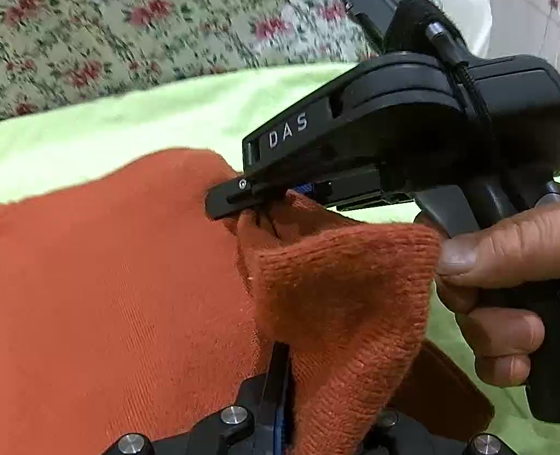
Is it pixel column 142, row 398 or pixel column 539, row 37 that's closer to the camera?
pixel column 142, row 398

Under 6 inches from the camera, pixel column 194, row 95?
no

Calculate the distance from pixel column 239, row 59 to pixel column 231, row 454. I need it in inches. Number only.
16.8

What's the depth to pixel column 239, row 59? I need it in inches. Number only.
15.6

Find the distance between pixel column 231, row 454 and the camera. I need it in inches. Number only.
2.5

